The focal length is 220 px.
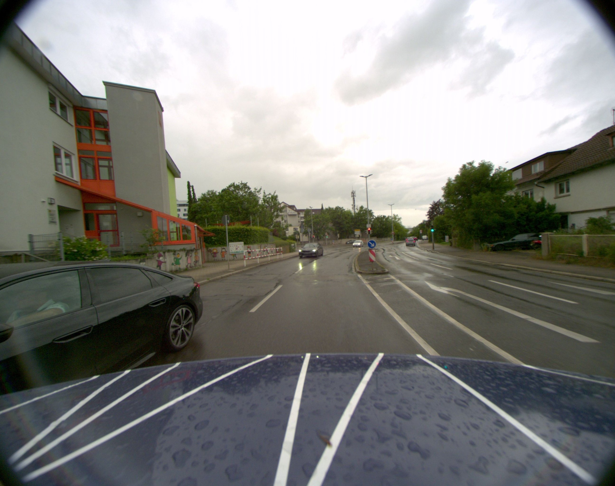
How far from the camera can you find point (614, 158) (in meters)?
14.0

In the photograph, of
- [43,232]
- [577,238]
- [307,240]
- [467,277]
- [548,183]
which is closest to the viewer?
[467,277]

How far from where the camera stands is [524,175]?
23.3 metres

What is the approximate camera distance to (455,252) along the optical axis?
19912 mm

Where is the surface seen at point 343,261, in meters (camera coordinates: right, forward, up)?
(2.71, 16.65, -1.24)

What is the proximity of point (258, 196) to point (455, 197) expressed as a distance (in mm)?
36345

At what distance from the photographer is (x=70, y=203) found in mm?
12363

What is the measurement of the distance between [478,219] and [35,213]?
3000 cm

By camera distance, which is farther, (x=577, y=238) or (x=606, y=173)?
(x=606, y=173)

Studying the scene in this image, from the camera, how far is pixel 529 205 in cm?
1884

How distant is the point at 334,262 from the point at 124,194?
14574 mm

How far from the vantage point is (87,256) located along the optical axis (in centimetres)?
738

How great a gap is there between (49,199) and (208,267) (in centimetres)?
831

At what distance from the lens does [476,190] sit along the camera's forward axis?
759 inches

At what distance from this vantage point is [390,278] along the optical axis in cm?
928

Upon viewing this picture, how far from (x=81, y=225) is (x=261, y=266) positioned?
11179 mm

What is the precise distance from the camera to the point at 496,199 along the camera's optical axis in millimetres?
20389

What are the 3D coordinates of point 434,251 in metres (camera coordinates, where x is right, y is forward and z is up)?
(14.18, 24.29, -0.66)

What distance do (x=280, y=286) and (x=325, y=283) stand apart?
5.79ft

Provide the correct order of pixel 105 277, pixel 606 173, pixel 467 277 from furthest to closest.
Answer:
pixel 606 173 → pixel 467 277 → pixel 105 277

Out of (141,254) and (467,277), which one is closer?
(467,277)

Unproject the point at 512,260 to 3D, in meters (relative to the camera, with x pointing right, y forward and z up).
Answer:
(11.84, 12.56, -0.89)

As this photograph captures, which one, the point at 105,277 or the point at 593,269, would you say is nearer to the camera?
the point at 105,277
